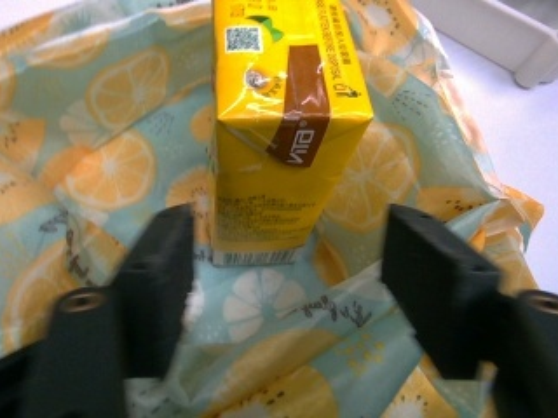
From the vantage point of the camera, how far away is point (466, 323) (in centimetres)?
7.1

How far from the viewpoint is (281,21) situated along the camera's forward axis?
107 millimetres

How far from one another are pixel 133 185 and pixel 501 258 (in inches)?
6.86

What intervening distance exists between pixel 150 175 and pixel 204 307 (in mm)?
76

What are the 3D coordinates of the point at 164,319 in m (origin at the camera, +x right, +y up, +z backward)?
(-0.022, -0.021, -0.072)

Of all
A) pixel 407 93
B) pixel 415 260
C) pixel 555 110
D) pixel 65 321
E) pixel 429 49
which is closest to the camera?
pixel 65 321

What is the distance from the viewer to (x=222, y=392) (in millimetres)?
95

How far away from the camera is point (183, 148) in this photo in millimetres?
207

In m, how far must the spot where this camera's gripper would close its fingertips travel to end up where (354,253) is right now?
0.06

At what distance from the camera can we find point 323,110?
95 millimetres

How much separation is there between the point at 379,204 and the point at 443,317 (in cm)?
8.5

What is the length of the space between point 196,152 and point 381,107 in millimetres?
99

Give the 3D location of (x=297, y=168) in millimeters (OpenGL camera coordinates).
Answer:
(5, 12, -111)

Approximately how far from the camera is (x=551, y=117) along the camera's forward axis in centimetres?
26.5

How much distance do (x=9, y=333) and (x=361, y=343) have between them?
4.15 inches

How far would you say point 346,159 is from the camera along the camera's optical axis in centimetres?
11.1

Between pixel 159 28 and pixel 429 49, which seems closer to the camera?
pixel 159 28

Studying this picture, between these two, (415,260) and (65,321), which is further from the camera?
(415,260)

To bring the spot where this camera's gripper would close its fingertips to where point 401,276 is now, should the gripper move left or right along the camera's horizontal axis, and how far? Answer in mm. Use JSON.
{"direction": "right", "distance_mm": 26}

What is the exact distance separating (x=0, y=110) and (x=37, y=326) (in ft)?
0.31

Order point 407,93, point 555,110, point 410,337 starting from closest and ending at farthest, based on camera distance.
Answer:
point 410,337, point 407,93, point 555,110

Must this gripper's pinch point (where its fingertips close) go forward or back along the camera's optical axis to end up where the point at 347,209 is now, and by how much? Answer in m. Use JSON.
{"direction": "forward", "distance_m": 0.057}

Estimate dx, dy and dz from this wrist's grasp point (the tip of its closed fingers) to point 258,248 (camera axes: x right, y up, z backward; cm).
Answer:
(-1.2, -1.0, -5.1)

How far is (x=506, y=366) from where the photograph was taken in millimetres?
65

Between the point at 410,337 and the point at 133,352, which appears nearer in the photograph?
the point at 133,352

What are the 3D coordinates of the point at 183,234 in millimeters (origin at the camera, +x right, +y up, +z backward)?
(-23, -6, -90)

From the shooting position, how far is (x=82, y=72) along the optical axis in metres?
0.15
